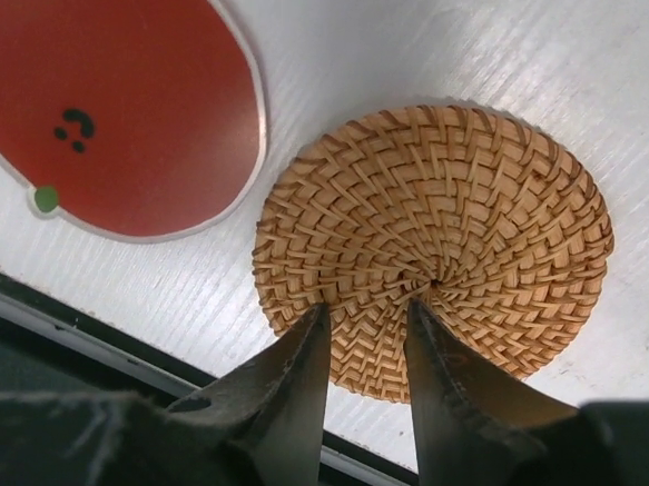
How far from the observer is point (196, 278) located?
16.1 centimetres

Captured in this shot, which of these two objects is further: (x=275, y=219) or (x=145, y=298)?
(x=145, y=298)

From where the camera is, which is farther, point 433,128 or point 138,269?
point 138,269

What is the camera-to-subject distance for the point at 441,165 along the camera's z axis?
12.9 cm

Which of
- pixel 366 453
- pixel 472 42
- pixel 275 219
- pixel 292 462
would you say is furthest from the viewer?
pixel 366 453

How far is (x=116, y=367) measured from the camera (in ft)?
0.630

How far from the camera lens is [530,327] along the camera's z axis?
0.149 m

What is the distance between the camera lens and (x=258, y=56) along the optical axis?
0.123 meters

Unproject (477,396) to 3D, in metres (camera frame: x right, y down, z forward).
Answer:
(0.025, 0.025, 0.074)

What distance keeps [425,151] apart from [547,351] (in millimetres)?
82

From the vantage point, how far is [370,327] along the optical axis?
0.512 feet

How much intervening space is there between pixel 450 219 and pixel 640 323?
0.258ft

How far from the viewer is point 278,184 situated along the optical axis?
0.136 metres

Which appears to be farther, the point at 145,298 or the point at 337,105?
the point at 145,298

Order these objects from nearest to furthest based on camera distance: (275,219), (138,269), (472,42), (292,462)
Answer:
(292,462), (472,42), (275,219), (138,269)

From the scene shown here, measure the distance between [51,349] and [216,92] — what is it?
0.413 feet

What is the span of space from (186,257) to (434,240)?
0.078 meters

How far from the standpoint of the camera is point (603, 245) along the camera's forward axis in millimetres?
132

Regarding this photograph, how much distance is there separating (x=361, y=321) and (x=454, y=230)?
43 mm

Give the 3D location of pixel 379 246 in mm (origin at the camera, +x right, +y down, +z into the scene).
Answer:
(17, 1, 142)

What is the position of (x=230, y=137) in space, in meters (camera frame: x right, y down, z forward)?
(-0.025, -0.028, 0.133)

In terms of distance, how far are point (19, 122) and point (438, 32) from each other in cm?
11.4

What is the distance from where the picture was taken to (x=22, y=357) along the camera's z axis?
0.634ft
